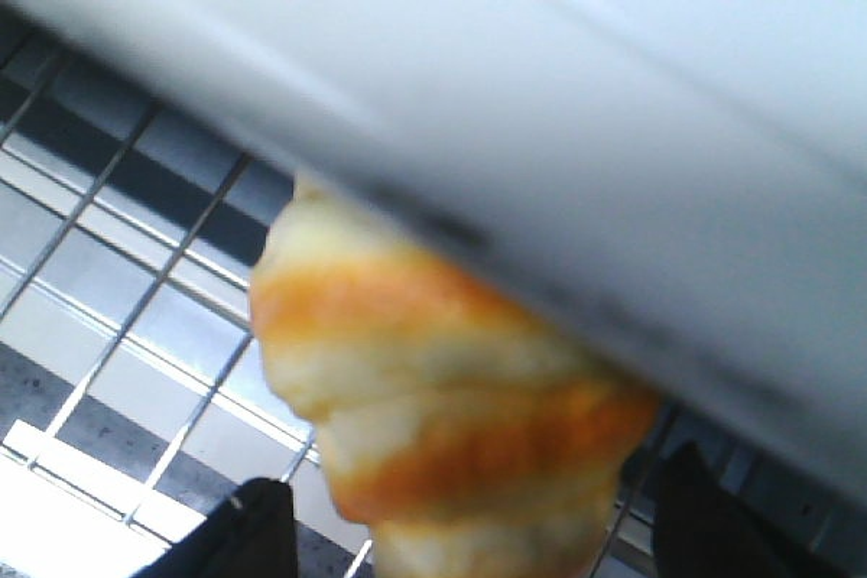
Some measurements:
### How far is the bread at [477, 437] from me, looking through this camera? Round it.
Around 12 cm.

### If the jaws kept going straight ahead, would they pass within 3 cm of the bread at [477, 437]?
yep

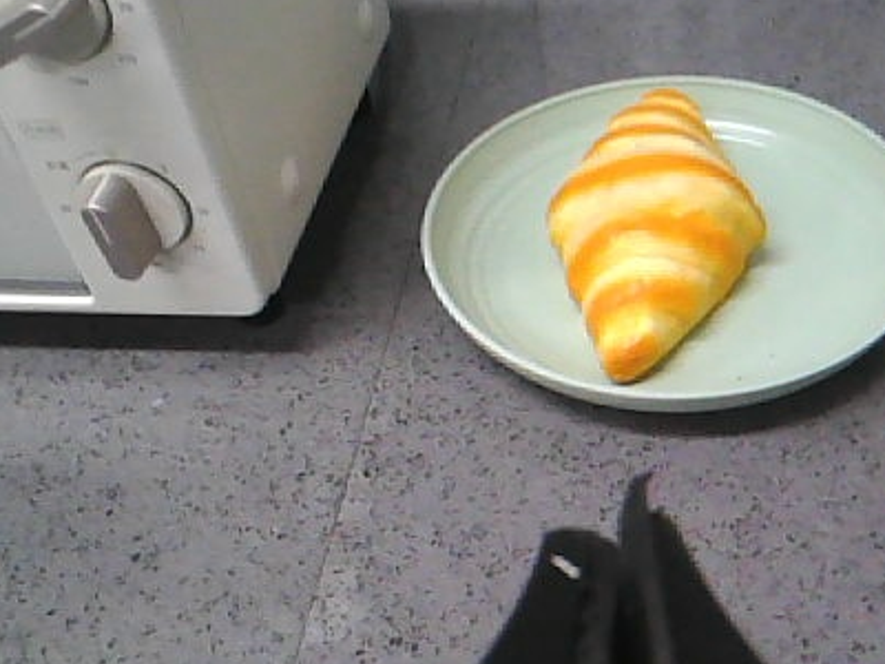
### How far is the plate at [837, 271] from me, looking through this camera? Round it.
Around 43 cm.

